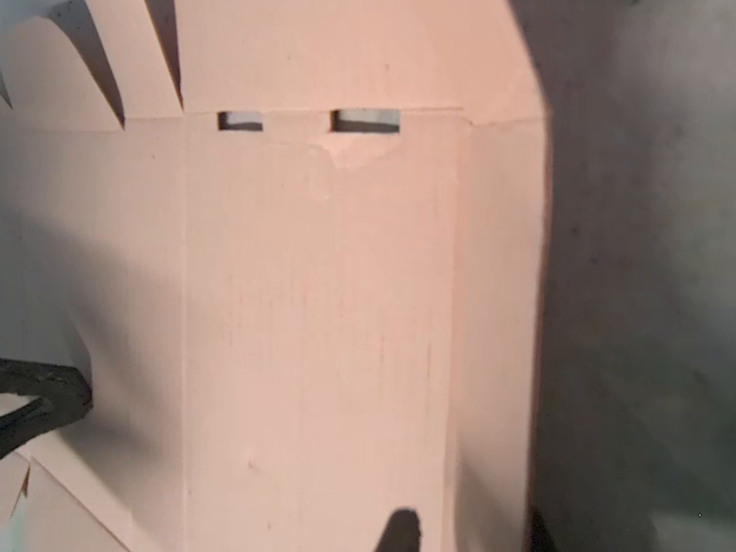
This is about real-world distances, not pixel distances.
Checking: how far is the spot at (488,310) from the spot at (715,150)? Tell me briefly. It's about 4.3 cm.
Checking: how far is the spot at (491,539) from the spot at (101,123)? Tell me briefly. It's about 17.7 cm.
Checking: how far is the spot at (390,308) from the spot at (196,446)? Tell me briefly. It's about 9.2 cm.
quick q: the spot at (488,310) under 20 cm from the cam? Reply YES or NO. YES.
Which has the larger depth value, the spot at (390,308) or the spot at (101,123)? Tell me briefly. The spot at (101,123), it's more distant.
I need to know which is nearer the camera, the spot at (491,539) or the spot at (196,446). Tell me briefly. The spot at (491,539) is nearer the lens.
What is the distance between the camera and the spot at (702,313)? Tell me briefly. That's 7.7 cm.
